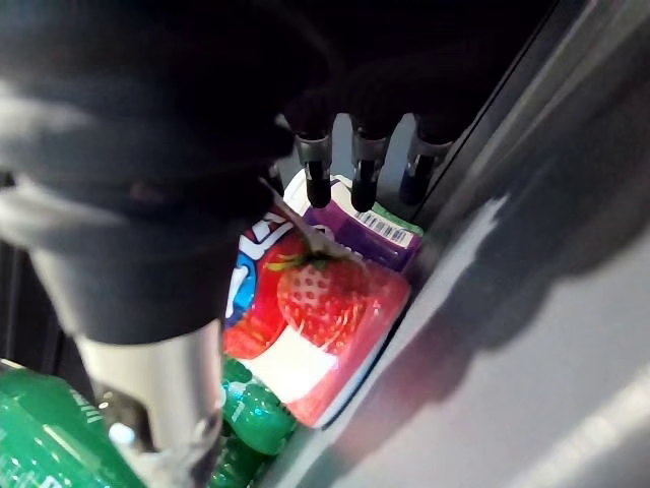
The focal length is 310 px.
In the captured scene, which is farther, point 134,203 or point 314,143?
point 314,143

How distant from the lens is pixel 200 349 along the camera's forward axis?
72 mm

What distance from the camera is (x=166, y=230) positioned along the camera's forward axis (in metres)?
0.053

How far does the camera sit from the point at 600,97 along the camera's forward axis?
7.1 cm

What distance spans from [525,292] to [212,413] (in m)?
0.080

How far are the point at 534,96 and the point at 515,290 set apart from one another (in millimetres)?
108

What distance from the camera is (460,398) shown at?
0.207 feet

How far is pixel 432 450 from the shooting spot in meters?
0.063

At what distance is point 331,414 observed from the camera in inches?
4.95

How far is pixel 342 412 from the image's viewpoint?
0.129 meters

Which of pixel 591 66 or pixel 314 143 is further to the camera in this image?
pixel 314 143

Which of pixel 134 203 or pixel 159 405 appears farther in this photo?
pixel 159 405

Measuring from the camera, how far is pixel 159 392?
7.1 centimetres

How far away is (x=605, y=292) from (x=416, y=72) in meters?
0.061

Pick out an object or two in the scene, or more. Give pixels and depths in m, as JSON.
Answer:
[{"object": "gum tub", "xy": [325, 324], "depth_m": 0.120}]

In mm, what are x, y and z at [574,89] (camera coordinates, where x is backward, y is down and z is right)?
(-88, -48, 75)

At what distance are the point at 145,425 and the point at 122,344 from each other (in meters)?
0.024

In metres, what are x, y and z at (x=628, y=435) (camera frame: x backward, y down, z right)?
(-0.032, 0.019, 0.033)
